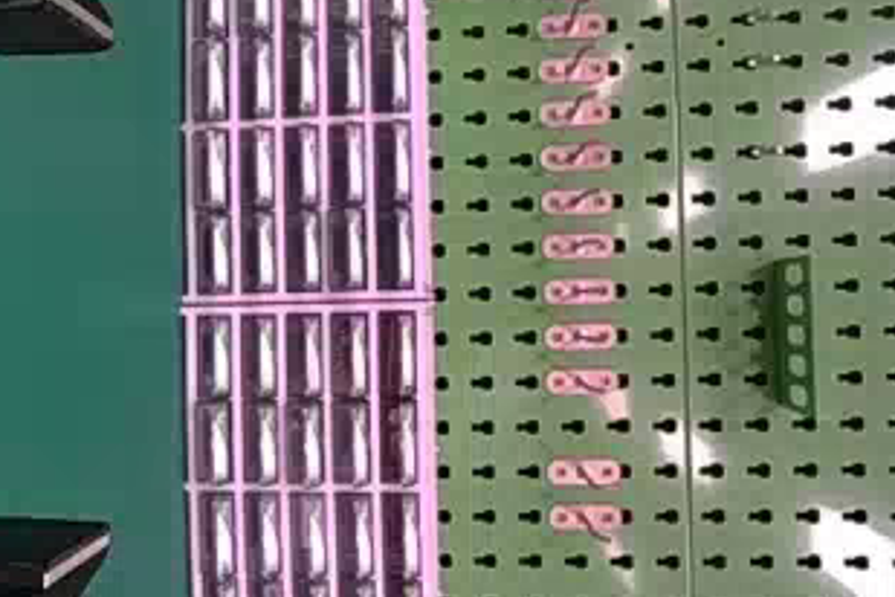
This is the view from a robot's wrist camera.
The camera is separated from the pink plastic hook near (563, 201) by 70 centimeters.
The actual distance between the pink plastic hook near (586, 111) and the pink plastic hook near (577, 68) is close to 5 centimeters.
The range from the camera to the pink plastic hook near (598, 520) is 69 centimeters.
